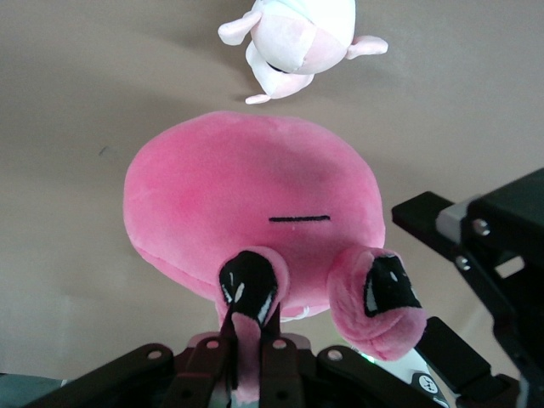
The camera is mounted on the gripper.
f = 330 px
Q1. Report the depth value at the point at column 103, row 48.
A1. ~0.42 metres

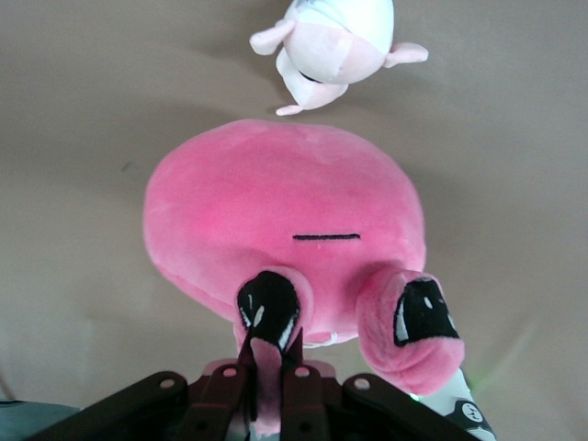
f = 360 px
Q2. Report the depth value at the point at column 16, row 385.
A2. ~0.64 metres

